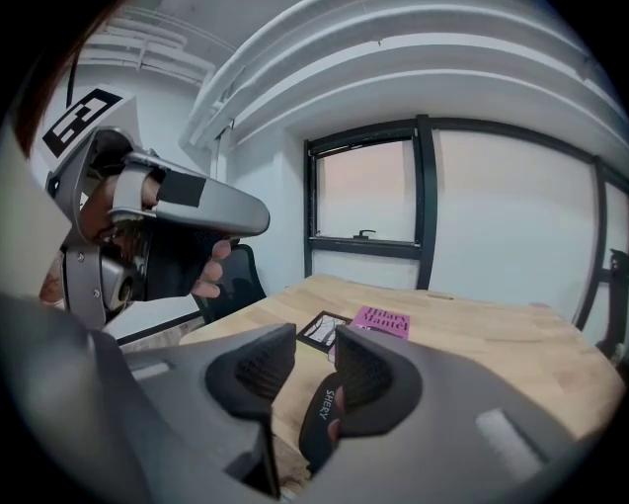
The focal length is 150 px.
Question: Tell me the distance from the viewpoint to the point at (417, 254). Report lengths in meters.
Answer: 0.844 m

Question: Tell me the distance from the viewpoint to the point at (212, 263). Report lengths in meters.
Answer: 0.103 m

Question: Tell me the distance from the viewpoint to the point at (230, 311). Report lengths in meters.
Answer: 0.778 m

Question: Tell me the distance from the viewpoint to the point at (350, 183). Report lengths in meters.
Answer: 1.075 m

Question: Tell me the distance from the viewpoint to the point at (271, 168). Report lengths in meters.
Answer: 1.051 m

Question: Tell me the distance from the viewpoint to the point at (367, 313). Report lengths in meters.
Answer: 0.438 m

